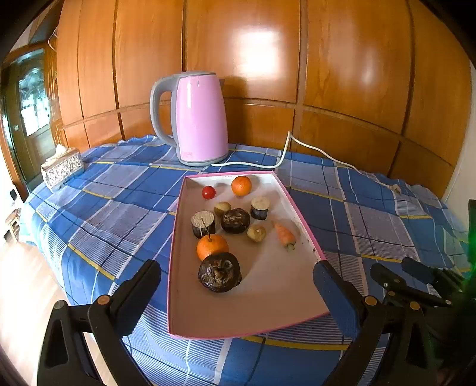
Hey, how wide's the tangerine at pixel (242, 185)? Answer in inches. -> Looks like 1.5 in.
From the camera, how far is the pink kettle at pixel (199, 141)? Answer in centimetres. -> 42.1 cm or so.
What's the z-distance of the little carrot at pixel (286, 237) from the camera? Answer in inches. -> Estimated at 9.9 in.
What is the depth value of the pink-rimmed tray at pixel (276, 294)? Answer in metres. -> Roughly 0.199 m from the viewpoint.
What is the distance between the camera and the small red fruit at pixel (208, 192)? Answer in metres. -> Depth: 0.335 m.
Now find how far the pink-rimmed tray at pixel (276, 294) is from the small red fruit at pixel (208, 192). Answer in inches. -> It's about 8.4 in.
